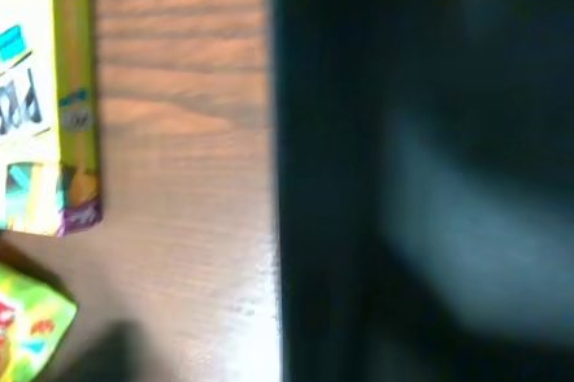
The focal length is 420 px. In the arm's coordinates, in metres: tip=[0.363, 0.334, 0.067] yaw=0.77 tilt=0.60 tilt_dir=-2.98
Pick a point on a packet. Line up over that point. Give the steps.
Packet: at (22, 43)
Where the gripper would land: (347, 272)
Error right in the image ≈ -0.149 m
Error up in the image ≈ 0.095 m
Image right, in the arm's axes = (cos(yaw), sin(yaw)) = (cos(0.77), sin(0.77)) = (0.718, 0.696)
Image up, in the arm's axes = (-sin(yaw), cos(yaw)) = (-0.696, 0.718)
Move = error right × image right + error up × image up = -0.149 × (0.718, 0.696) + 0.095 × (-0.696, 0.718) = (-0.173, -0.035) m
New position = tip + move = (0.363, 0.334) + (-0.173, -0.035) = (0.190, 0.299) m
Distance to move = √((-0.173)² + (-0.035)²) = 0.177 m
Already lined up (within 0.02 m)? 0.177 ≥ 0.02, so no
